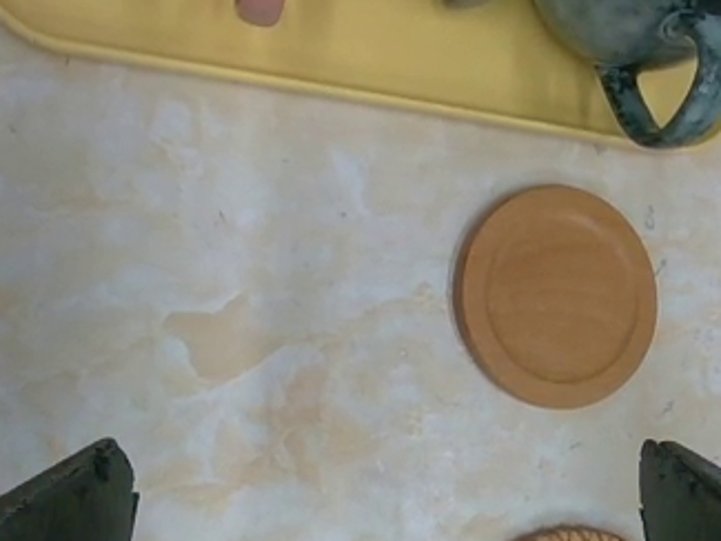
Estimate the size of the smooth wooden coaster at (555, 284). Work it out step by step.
Actual size ≈ 8.8 cm
Edges: (555, 187), (555, 406)
Size in pixels = 406 - 187 = 219 px
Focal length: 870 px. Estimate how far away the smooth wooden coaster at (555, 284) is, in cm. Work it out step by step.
Depth = focal length · actual size / size in pixels = 870 · 8.8 / 219 = 35.0 cm
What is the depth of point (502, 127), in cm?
34.8
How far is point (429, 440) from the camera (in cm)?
33.4
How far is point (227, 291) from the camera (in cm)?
31.1
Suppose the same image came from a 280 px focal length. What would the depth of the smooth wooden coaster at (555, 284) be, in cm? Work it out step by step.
Depth = focal length · actual size / size in pixels = 280 · 8.8 / 219 = 11.3 cm
